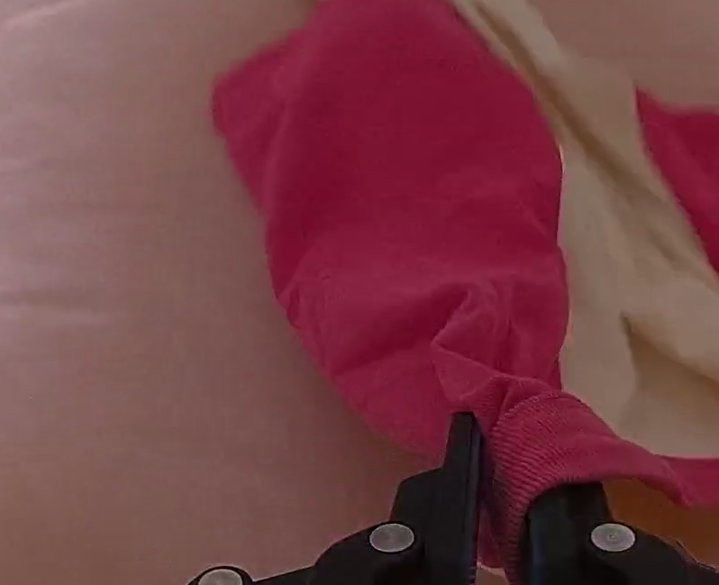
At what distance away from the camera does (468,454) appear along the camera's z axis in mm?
99

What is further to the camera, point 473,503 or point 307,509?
point 307,509

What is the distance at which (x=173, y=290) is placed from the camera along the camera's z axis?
31.6cm

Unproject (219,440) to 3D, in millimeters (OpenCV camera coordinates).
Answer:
(-73, 73, 270)

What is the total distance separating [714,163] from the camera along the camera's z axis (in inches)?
11.20

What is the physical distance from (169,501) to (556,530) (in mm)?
228

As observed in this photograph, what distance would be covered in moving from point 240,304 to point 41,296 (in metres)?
0.145

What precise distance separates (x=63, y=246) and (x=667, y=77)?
0.474m

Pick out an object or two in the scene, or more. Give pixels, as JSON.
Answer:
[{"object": "pink bed", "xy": [7, 208]}, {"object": "bright pink garment", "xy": [395, 138]}]

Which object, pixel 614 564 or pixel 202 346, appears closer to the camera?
pixel 614 564

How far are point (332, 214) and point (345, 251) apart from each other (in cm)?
2.3

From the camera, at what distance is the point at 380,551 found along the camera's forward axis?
76 mm

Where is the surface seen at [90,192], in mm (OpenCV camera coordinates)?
(-197, -68, 364)

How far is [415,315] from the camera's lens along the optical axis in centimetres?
16.9

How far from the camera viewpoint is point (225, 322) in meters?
0.303

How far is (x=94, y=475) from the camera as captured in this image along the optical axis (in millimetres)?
264

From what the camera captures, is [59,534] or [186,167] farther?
[186,167]

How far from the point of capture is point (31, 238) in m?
0.350
